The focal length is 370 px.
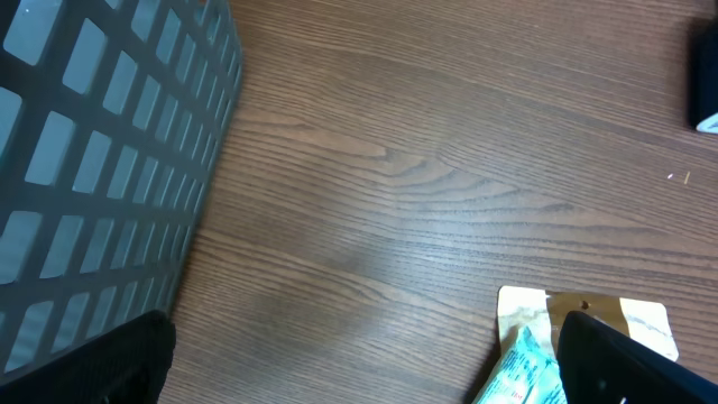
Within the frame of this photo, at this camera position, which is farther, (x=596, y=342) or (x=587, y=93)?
(x=587, y=93)

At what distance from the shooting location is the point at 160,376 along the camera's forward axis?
0.089 m

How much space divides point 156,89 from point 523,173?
0.314 m

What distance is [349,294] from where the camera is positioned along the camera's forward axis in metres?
0.334

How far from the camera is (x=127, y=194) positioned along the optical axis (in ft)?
0.659

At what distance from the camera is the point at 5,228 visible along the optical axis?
0.129m

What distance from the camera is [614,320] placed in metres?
0.336

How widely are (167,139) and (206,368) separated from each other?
210 millimetres

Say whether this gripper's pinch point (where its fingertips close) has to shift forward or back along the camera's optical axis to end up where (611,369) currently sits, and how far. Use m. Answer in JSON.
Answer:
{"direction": "back", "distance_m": 0.024}

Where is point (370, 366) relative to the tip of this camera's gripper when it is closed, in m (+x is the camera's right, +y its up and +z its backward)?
(0.010, -0.113, -0.232)

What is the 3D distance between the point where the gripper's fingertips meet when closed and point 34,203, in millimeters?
136

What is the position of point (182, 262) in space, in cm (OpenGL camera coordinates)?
(-15.5, -5.1, -31.5)

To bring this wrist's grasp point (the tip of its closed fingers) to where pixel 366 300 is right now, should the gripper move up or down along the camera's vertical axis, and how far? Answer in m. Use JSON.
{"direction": "down", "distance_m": 0.055}

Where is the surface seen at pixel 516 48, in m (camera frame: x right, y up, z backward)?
(0.159, 0.158, -0.370)

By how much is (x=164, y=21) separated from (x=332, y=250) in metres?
0.218

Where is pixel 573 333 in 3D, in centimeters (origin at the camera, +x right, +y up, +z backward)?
(4.8, -3.0, -8.2)

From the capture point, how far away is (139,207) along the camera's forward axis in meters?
0.218

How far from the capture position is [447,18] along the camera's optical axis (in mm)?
372

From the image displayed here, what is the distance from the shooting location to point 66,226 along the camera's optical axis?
0.160 m

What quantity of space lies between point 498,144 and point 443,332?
18.8 centimetres

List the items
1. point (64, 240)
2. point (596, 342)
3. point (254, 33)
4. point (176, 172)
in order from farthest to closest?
1. point (254, 33)
2. point (176, 172)
3. point (64, 240)
4. point (596, 342)

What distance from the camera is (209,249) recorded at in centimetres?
33.5

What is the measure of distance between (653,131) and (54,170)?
47.6 cm

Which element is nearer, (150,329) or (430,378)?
(150,329)

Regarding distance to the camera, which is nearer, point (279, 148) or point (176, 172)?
point (176, 172)

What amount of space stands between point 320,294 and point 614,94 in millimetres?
355

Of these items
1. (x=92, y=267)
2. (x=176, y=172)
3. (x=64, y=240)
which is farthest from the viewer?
(x=176, y=172)
